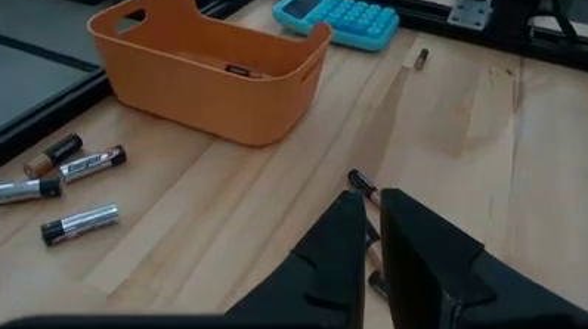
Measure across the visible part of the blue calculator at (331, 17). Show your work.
Actual size ≈ 15.8 cm
Opposite edges: (275, 4), (393, 33)
Apparent size = √((393 − 275)² + (33 − 4)²) = 122 px
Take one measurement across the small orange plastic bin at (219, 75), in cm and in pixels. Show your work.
Actual size ≈ 19.6 cm
Opposite edges: (93, 34), (313, 91)
Apparent size = √((313 − 93)² + (91 − 34)²) = 227 px
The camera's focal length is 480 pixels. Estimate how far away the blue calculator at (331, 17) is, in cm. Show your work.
Depth = focal length × actual size ÷ apparent size = 480 × 15.8 ÷ 122 = 62.2 cm
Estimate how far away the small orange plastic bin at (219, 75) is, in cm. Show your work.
Depth = focal length × actual size ÷ apparent size = 480 × 19.6 ÷ 227 = 41.4 cm
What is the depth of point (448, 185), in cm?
41.1
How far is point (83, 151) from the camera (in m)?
0.403
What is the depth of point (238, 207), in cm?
36.8
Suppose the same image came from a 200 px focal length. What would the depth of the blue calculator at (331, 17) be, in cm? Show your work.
Depth = focal length × actual size ÷ apparent size = 200 × 15.8 ÷ 122 = 25.9 cm
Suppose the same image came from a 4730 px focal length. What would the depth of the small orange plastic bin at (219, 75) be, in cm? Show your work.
Depth = focal length × actual size ÷ apparent size = 4730 × 19.6 ÷ 227 = 408.4 cm
